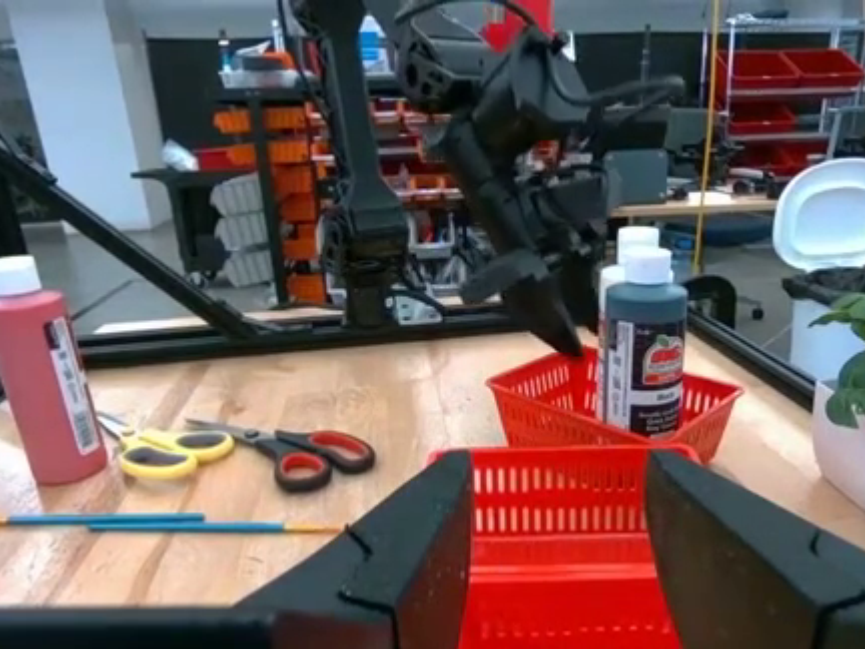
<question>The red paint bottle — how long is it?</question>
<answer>16.5 cm.</answer>
